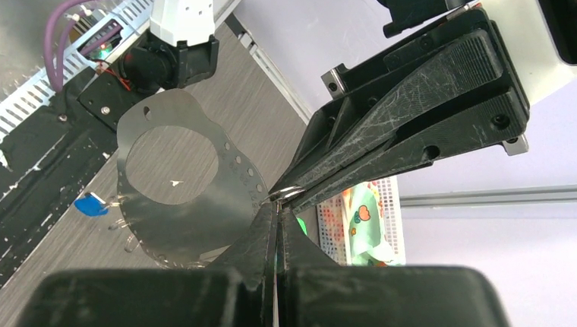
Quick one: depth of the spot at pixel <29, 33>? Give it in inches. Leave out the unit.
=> 15.9
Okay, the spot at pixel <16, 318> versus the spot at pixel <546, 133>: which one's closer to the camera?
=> spot at pixel <16, 318>
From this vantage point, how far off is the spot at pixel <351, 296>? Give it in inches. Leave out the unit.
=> 1.3
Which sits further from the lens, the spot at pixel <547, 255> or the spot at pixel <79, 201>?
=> spot at pixel <547, 255>
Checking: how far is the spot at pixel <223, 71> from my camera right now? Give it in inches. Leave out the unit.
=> 24.7
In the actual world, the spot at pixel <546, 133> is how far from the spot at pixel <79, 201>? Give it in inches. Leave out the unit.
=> 33.1
